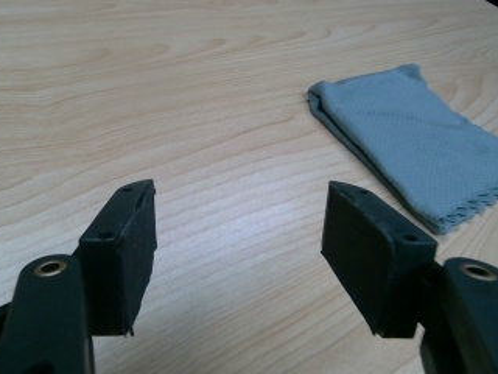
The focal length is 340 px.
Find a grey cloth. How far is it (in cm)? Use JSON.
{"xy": [445, 165], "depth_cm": 21.7}
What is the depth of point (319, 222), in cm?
17.0
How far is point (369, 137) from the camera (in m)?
0.21
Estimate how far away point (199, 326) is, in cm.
12.8
